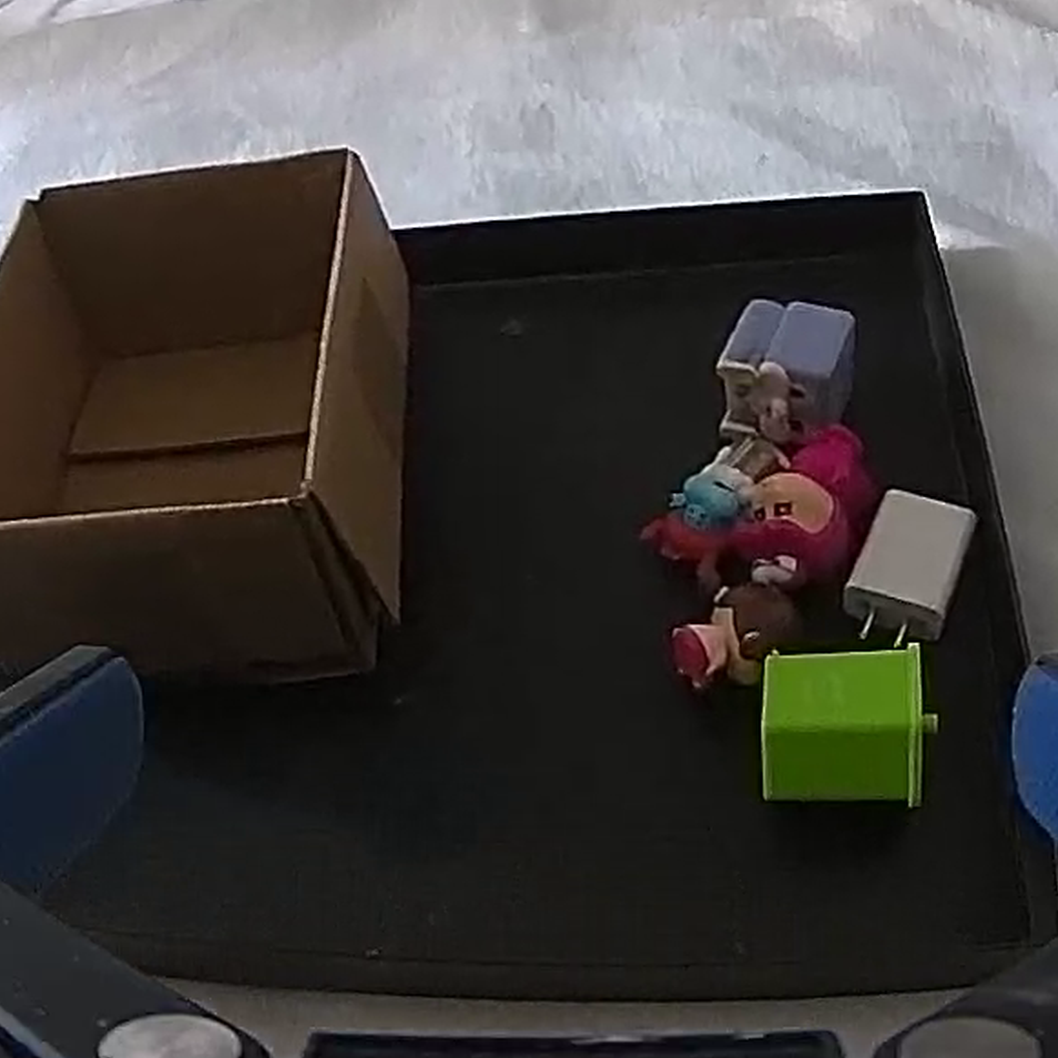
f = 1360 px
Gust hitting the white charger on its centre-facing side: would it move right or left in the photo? right
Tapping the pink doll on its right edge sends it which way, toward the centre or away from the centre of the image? toward the centre
